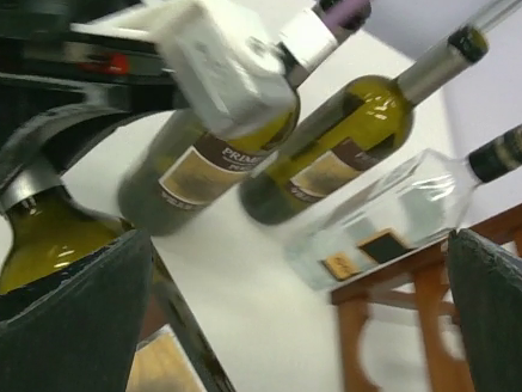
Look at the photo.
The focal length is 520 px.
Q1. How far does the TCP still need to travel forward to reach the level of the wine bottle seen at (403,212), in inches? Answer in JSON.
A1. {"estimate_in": 7.2}

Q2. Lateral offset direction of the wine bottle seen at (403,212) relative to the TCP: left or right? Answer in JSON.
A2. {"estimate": "right"}

